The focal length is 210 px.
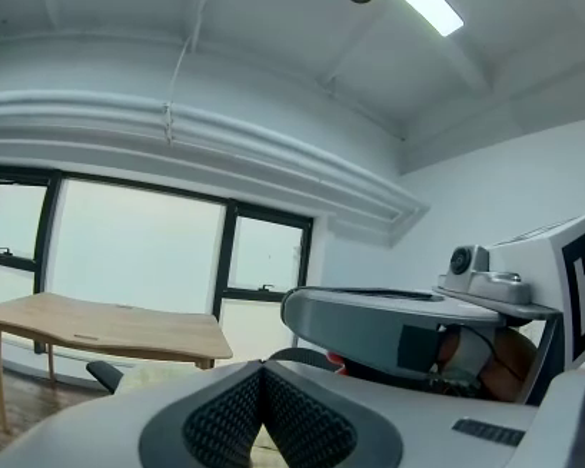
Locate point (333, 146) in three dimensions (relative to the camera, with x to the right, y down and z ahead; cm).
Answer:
(45.8, -94.6, 230.8)

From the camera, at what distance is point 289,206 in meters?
2.198

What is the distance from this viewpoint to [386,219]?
2711mm

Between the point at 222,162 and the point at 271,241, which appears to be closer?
the point at 222,162

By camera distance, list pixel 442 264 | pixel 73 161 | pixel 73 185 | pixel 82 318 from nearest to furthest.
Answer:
pixel 82 318
pixel 73 161
pixel 73 185
pixel 442 264

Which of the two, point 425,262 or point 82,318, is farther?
point 425,262

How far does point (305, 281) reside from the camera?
7.887 feet

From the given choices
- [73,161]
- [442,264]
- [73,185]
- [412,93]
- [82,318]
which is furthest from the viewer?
[412,93]

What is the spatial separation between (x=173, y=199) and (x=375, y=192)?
6.433 feet

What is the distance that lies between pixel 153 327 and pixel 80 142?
1.636 metres

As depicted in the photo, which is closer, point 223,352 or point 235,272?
point 223,352

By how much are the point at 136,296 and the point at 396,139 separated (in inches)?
146.19

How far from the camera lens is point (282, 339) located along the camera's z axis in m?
2.246

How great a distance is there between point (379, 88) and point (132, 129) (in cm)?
267.8

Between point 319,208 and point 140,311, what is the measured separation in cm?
190.8

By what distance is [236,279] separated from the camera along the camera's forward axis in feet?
6.796

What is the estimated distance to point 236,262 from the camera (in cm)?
208.9

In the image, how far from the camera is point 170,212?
1833mm

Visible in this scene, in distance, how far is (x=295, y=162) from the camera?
1.728 m

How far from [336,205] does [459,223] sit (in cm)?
132.6

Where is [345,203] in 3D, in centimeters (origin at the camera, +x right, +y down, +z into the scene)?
(58.0, -33.2, 238.3)

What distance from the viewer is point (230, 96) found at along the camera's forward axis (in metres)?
1.808

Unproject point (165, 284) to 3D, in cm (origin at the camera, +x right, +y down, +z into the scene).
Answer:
(-117.0, 44.9, 173.7)
